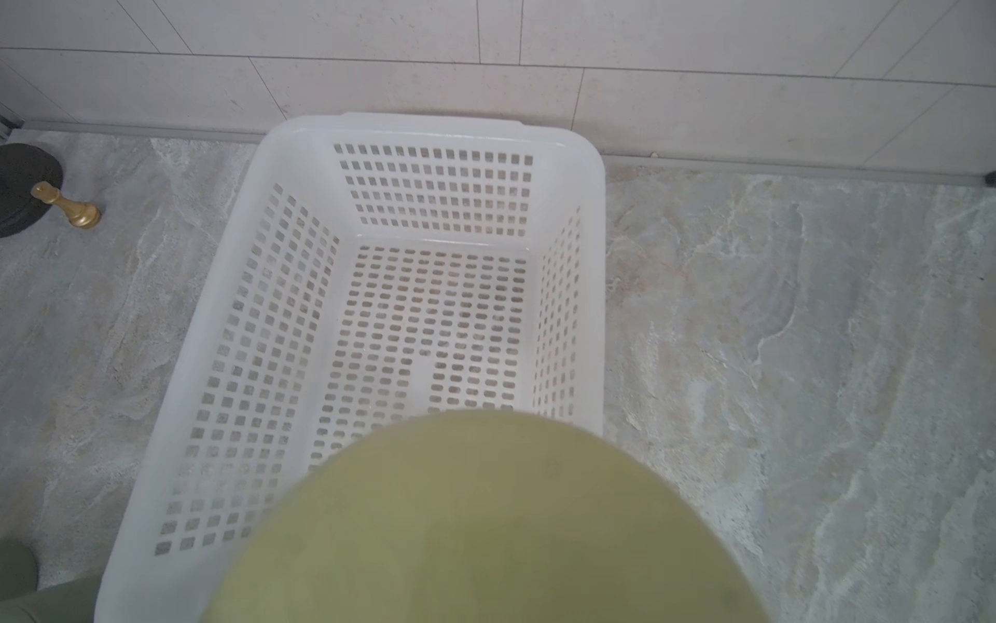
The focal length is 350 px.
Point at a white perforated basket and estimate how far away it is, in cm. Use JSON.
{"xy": [402, 293], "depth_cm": 34.9}
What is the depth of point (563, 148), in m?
0.264
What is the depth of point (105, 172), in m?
0.426
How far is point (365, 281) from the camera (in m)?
0.356
